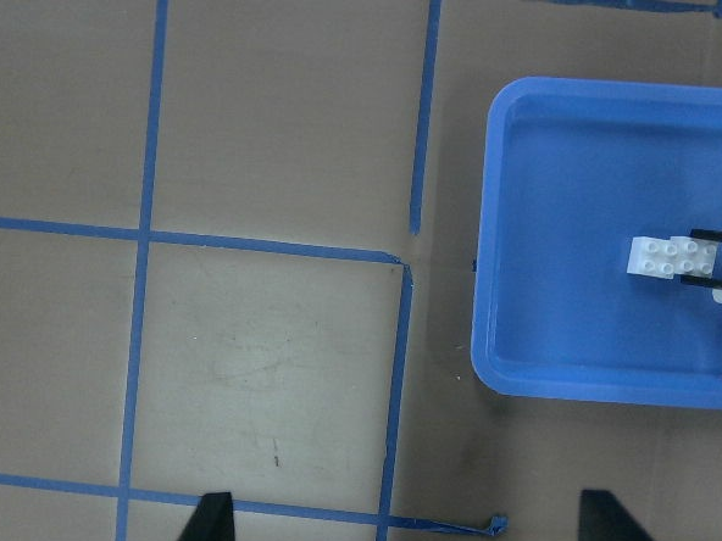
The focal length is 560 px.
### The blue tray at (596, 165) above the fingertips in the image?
Yes.

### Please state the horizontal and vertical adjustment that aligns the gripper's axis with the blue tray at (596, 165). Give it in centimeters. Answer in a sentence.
Move 18.9 cm right and 13.5 cm up to align with the blue tray.

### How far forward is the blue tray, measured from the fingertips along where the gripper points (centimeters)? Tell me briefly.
Estimated 34.7 cm.

